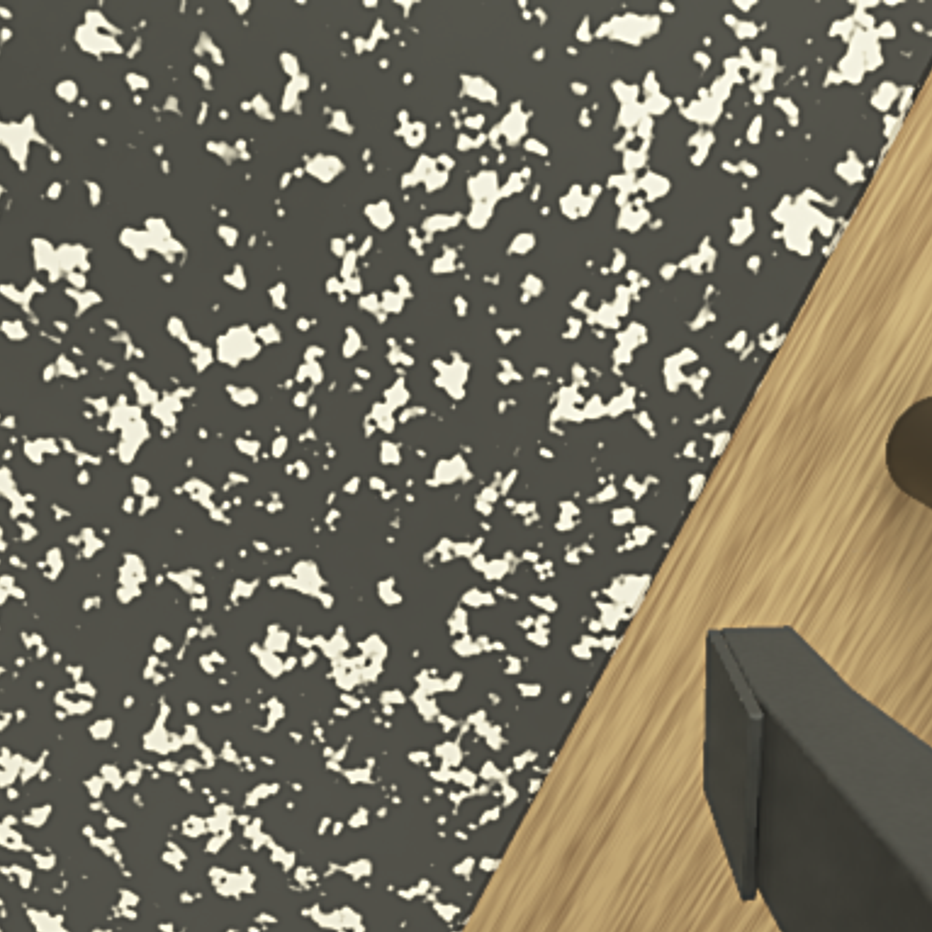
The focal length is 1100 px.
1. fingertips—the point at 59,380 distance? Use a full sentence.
The separation between the fingertips and the point at 59,380 measures 13.0 centimeters.
